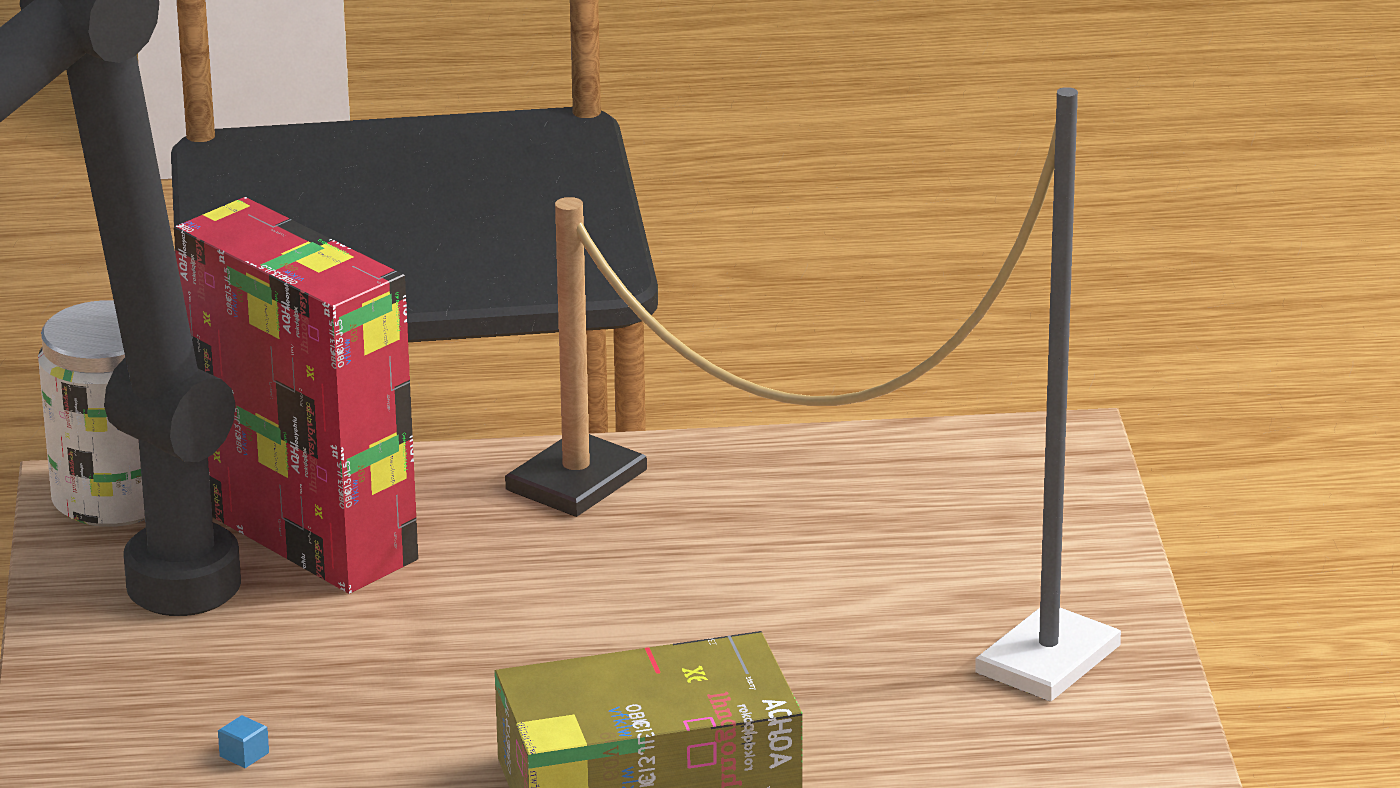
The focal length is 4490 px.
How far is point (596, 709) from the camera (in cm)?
277.5
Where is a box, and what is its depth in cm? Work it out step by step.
Position in the image: (305, 391)
Edge pixels: (283, 216), (335, 585)
Apparent size = sqrt((335 - 283)^2 + (585 - 216)^2) = 373 px
True size ≈ 25.1 cm
Depth = focal length * true size / apparent size = 4490 * 25.1 / 373 = 302.1 cm
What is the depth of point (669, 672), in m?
2.81
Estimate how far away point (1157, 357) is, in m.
4.94
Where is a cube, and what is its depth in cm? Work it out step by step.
Position in the image: (243, 741)
Edge pixels: (218, 730), (267, 752)
Apparent size = sqrt((267 - 218)^2 + (752 - 730)^2) = 54 px
True size ≈ 3.5 cm
Depth = focal length * true size / apparent size = 4490 * 3.5 / 54 = 291.0 cm
